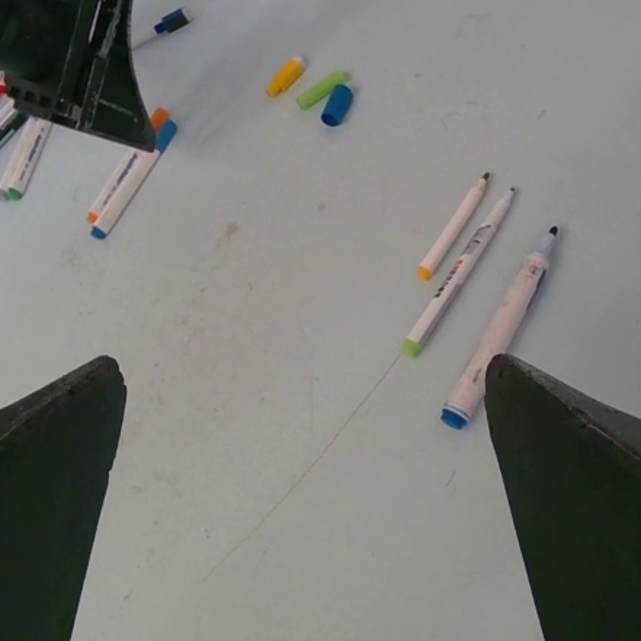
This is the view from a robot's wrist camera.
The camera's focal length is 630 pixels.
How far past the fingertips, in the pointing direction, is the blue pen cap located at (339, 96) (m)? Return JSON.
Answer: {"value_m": 0.348}
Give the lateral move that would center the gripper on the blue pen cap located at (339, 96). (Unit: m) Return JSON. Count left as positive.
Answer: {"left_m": -0.028}
